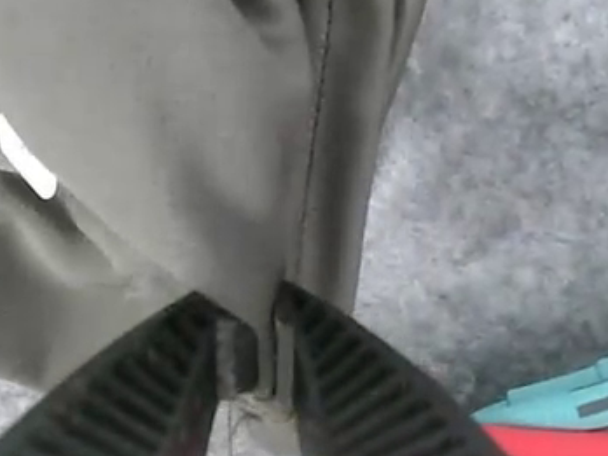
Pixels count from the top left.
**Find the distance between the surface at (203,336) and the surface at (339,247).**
50 millimeters

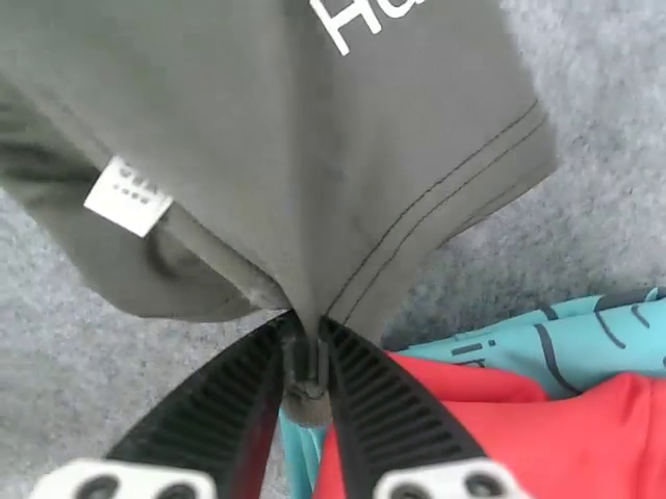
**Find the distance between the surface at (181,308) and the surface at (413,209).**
94 millimeters

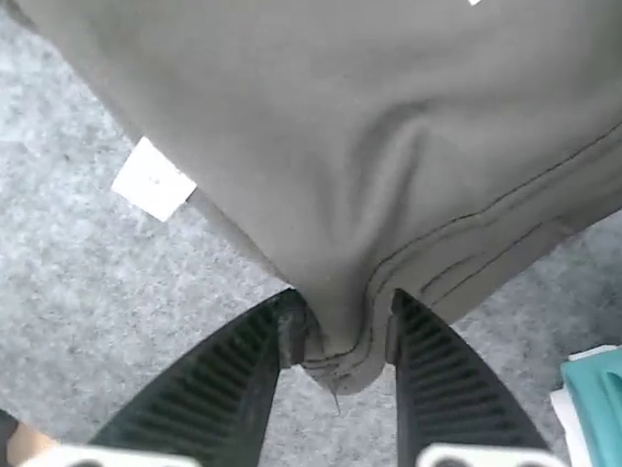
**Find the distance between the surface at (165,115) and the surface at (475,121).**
84 millimeters

